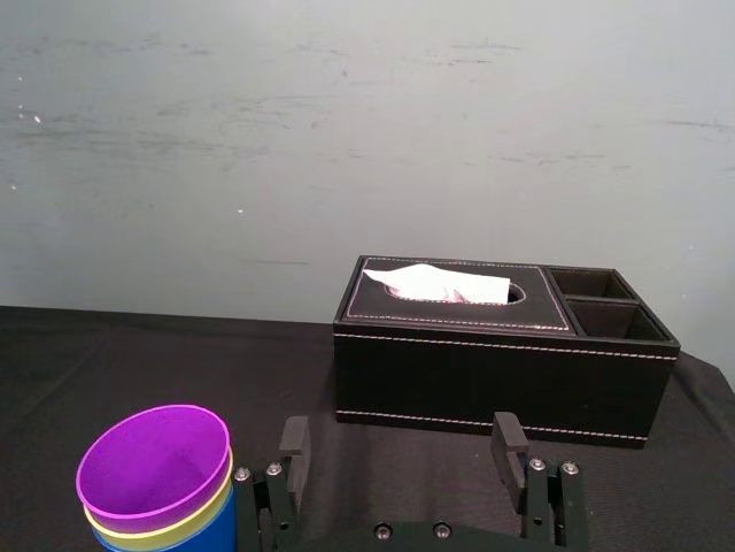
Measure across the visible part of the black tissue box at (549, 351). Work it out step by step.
True span ≈ 23.4 cm
Edge pixels: (334, 332), (672, 362)
Apparent span = sqrt((672 - 334)^2 + (362 - 332)^2) = 339 px
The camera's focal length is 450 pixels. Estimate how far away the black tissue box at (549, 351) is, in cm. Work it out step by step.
Distance = focal length * true span / apparent span = 450 * 23.4 / 339 = 31.1 cm
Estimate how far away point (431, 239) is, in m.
0.719
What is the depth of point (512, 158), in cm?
65.2
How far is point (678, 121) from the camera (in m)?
0.607
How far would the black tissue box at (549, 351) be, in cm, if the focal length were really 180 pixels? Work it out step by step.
Distance = focal length * true span / apparent span = 180 * 23.4 / 339 = 12.4 cm
